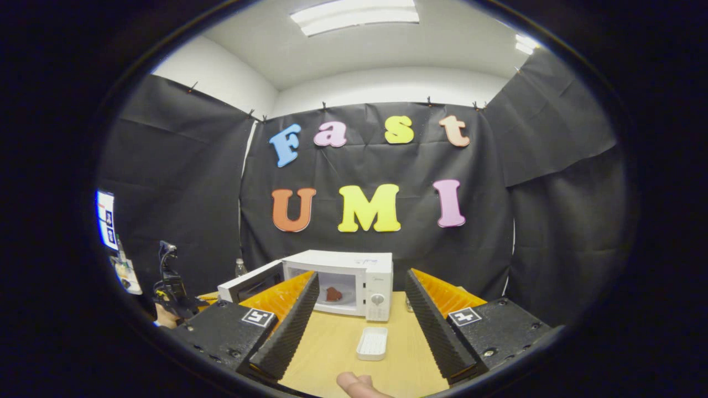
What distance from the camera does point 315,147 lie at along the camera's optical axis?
1.143 meters

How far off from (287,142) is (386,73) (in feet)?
5.232

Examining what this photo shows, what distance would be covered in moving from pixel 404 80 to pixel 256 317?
2.237 m

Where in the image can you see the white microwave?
(354, 287)

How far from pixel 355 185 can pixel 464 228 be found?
0.714 meters

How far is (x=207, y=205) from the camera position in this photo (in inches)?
33.81

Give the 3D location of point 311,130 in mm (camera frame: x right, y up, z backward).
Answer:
(-329, 604, -1181)

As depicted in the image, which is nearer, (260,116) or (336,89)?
(260,116)

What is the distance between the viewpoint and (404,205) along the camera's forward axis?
97.9 cm

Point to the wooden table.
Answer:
(337, 337)

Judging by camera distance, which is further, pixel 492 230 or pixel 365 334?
pixel 492 230

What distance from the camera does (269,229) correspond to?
1068 mm

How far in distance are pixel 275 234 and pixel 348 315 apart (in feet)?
2.491

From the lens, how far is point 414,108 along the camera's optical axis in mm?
1089

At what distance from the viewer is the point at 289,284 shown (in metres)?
0.120

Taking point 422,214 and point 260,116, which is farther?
point 260,116

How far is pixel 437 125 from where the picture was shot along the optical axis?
1.019 m

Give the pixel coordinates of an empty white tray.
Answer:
[373,341]

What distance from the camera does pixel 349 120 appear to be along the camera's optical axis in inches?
45.64

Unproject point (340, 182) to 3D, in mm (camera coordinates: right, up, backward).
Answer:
(-98, 146, -1088)
